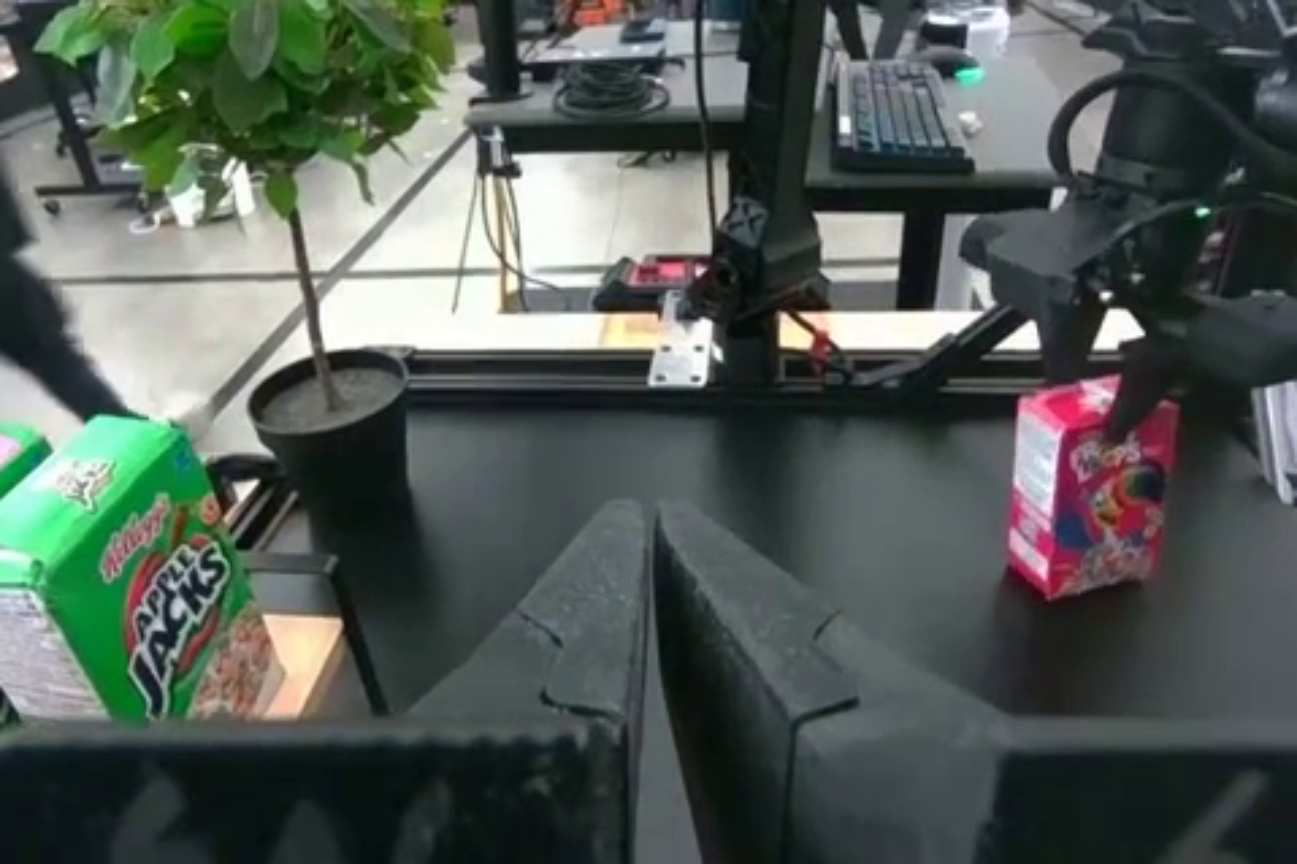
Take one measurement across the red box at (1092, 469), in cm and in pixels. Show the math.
Physical span ≈ 13.2 cm
Opposite edges: (1082, 591), (1101, 381)
Span in pixels = √((1101 − 1082)² + (591 − 381)²) = 211 px
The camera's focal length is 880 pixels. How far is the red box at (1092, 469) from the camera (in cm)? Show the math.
Distance from the camera = focal length × physical span / span in pixels = 880 × 13.2 / 211 = 55.1 cm
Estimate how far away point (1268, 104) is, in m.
0.38
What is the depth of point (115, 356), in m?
2.84
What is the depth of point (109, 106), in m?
0.46
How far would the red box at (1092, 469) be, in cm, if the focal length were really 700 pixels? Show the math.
Distance from the camera = focal length × physical span / span in pixels = 700 × 13.2 / 211 = 43.8 cm
